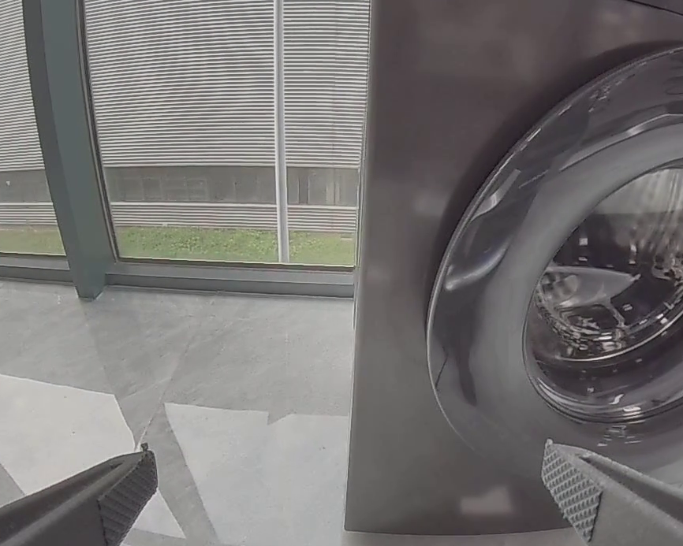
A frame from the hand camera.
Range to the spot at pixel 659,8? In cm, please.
20.9
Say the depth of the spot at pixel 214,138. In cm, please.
100.4
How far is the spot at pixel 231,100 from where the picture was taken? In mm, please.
954
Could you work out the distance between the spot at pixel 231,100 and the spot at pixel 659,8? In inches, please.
36.6
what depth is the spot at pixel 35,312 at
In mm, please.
1015
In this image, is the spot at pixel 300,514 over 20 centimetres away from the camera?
yep
